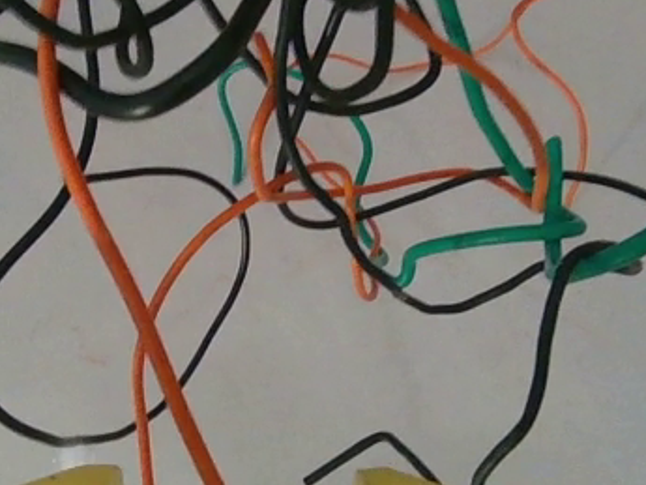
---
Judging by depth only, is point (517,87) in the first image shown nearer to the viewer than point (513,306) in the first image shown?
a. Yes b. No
b
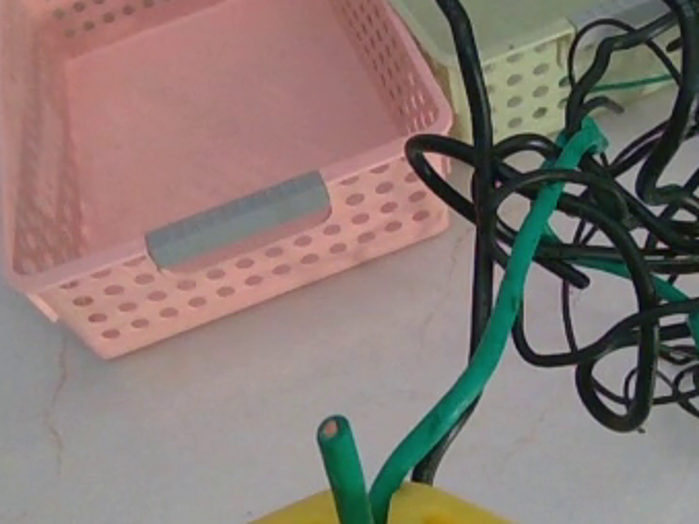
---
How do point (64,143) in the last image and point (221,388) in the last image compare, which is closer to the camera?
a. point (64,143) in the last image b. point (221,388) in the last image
b
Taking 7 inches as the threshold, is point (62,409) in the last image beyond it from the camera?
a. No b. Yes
b
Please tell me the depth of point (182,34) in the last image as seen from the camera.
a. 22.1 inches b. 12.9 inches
a
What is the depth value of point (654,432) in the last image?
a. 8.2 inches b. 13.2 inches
b
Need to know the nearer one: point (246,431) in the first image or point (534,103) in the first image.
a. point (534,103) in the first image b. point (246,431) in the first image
b
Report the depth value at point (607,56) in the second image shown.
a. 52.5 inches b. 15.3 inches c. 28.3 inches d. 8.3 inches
b
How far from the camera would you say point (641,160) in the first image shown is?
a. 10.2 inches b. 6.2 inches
a
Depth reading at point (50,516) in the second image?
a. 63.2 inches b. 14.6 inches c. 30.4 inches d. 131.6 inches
b
